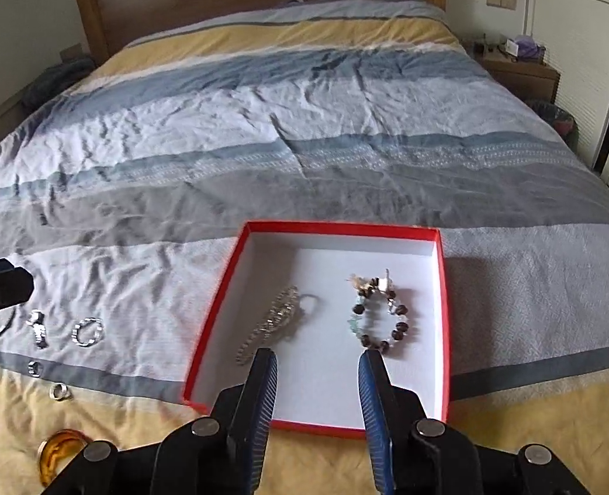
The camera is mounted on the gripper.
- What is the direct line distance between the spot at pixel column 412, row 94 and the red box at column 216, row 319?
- Roughly 665 mm in a straight line.
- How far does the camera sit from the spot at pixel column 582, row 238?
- It's about 362 mm away.
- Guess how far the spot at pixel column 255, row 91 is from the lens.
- About 824 mm from the camera.
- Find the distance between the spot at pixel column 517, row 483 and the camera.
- Maybe 58 mm.
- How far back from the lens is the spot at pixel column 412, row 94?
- It's about 733 mm away.
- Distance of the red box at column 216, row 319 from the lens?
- The camera is 320 mm from the red box at column 216, row 319.
